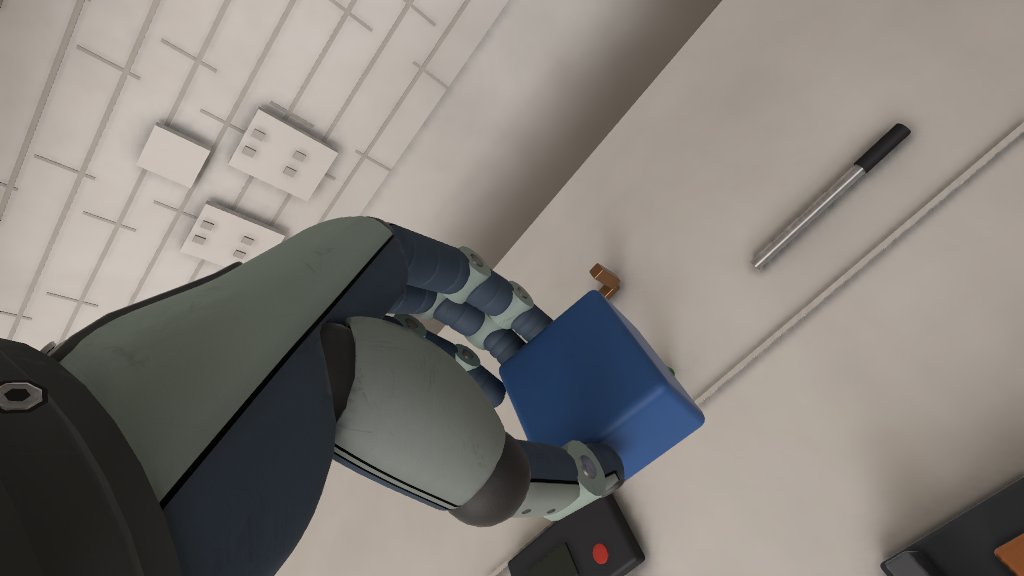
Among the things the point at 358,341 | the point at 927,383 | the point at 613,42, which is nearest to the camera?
the point at 358,341

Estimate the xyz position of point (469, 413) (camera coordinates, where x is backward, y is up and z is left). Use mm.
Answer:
(-86, -22, 8)

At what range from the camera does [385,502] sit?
710 mm

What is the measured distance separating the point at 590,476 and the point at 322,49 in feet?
3.265

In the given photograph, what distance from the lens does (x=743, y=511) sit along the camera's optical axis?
1.234 feet

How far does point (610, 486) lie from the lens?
12.7 cm

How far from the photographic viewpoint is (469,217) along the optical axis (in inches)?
49.43

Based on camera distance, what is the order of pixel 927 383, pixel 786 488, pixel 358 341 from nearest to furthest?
pixel 358 341
pixel 927 383
pixel 786 488

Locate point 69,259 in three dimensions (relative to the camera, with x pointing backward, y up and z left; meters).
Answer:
(-0.979, 0.057, 0.893)

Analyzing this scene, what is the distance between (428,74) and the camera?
0.988 m

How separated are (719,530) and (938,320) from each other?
218 mm

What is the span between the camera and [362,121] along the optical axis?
39.53 inches

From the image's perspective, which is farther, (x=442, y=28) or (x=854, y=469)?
(x=442, y=28)

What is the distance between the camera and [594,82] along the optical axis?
44.80 inches

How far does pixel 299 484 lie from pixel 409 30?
1.021 metres

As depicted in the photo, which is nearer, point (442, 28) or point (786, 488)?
point (786, 488)

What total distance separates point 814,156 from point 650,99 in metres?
0.230

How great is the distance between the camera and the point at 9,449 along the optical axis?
0.039 m

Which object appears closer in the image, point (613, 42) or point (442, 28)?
point (442, 28)

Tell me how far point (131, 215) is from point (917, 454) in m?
1.238

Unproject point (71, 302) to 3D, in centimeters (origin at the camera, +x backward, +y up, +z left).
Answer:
(-103.4, -3.1, 93.9)

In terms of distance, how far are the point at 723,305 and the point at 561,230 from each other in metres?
0.251

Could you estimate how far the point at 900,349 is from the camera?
0.341 m
